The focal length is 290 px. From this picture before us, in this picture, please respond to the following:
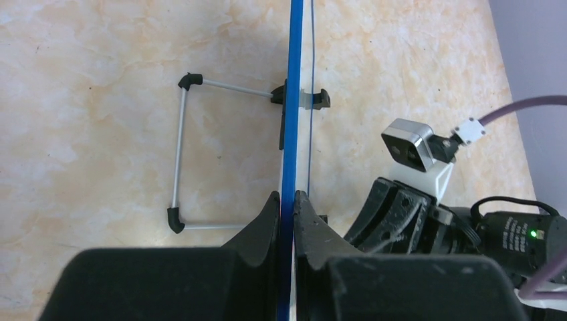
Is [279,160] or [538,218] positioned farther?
[279,160]

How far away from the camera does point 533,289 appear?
26.1cm

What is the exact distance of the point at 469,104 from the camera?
54.4 cm

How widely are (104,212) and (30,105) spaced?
0.106 m

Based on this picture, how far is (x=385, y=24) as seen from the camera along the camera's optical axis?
1.459 feet

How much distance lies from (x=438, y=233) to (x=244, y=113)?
22.8cm

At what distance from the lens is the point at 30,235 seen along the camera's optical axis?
9.16 inches

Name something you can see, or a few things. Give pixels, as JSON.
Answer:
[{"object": "thin wire stand", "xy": [178, 155]}]

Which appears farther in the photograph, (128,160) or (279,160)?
(279,160)

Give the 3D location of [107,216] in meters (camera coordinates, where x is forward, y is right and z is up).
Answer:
(0.259, -0.163, -0.051)

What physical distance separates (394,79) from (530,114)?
42.8cm

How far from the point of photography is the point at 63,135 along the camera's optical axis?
9.69 inches

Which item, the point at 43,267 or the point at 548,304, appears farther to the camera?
the point at 548,304

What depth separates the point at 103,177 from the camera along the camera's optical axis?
0.849 feet

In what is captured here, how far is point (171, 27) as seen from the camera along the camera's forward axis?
293 mm

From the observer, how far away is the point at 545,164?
66.3 centimetres

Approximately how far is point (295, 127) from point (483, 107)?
0.590 meters

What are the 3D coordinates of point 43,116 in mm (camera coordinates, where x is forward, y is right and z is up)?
(240, -207, 37)
